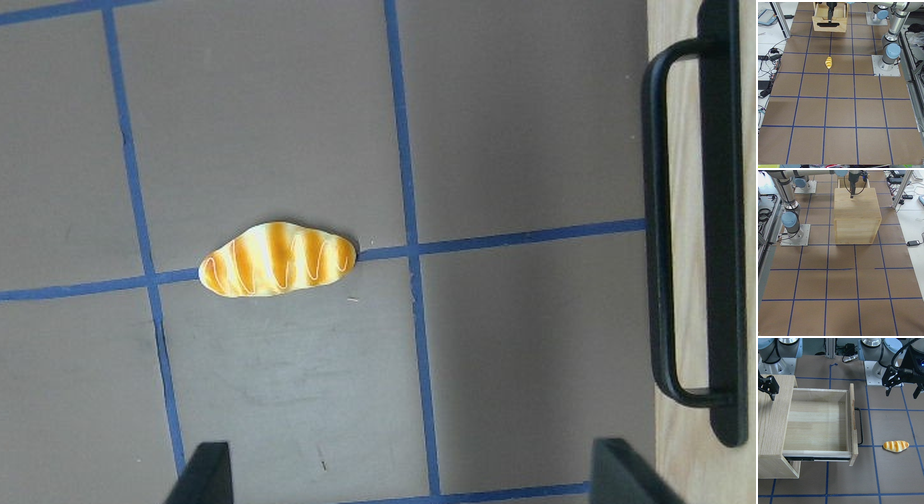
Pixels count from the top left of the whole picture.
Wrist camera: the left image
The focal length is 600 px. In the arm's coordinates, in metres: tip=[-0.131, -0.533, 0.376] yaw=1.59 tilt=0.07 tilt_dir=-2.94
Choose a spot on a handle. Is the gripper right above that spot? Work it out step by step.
Handle: pixel (723, 218)
Going straight down, the gripper lands at: (396, 291)
Offset right in the image ≈ 0.169 m
Offset up in the image ≈ 0.059 m
Image right, in the arm's axes = (cos(yaw), sin(yaw)) = (cos(1.59), sin(1.59)) = (-0.019, 1.000)
Image up, in the arm's axes = (-sin(yaw), cos(yaw)) = (-1.000, -0.019)
Move = offset right × image right + offset up × image up = 0.169 × (-0.019, 1.000) + 0.059 × (-1.000, -0.019) = (-0.062, 0.168) m
New position = tip + move = (-0.131, -0.533) + (-0.062, 0.168) = (-0.193, -0.365) m
Length of the move = √((-0.062)² + 0.168²) = 0.179 m
Lined up (within 0.02 m)? 0.179 ≥ 0.02, so no
